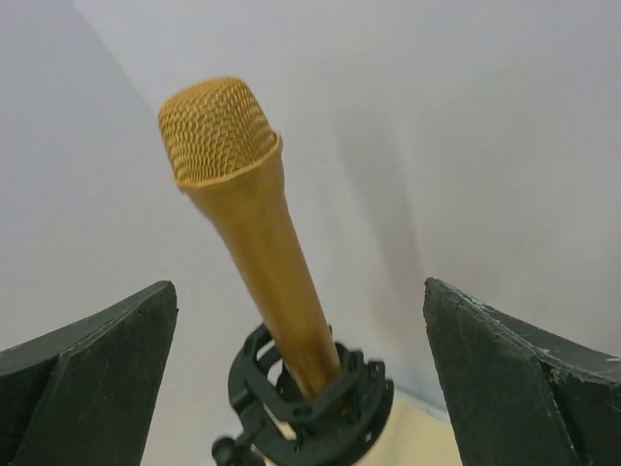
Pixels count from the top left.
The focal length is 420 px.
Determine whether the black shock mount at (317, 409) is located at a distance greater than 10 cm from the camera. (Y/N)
Y.
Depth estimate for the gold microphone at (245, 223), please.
Estimated at 18.2 cm.
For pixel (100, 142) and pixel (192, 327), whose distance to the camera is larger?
The farther one is pixel (192, 327).
